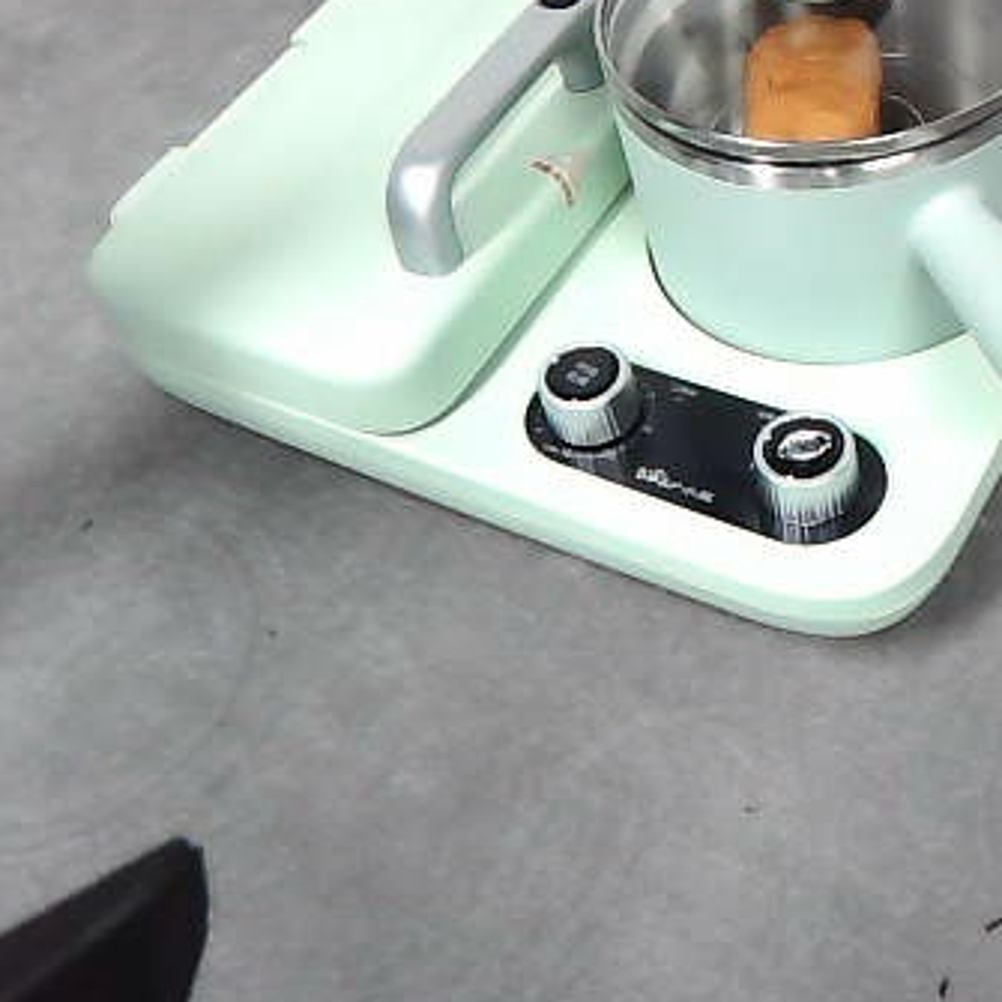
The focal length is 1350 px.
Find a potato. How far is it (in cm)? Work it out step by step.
Pixel: (815, 79)
Edges: (746, 74), (880, 74)
Apparent size = 880 - 746 = 134 px
Real size: about 4.4 cm
Distance = focal length * real size / apparent size = 1350 * 4.4 / 134 = 44.3 cm
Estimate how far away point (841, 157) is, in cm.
40.3
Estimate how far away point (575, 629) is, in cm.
49.2
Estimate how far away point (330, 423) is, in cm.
49.7
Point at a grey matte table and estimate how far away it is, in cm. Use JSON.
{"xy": [587, 833], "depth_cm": 44.5}
